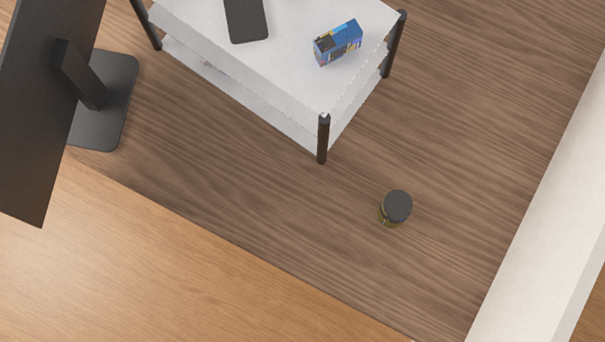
**Question:** Let me know the depth of the spot at (181, 35). Tell me briefly.
**Answer:** Estimated at 1.55 meters.

**Question:** The monitor located at (52, 97) — depth? Tell me briefly.
**Answer:** It's 1.47 meters away.

**Question:** How far off is the spot at (404, 146) from whoever took this picture? Tell me briefly.
**Answer:** It's 1.67 meters away.

**Question:** For the jar located at (394, 209) and the box located at (337, 43), whose distance to the camera is larger? Tell me briefly.
**Answer:** I'd go with the jar.

**Question:** How far does the camera sit from the spot at (417, 47)? Tell me briefly.
**Answer:** I'd estimate 1.72 meters.

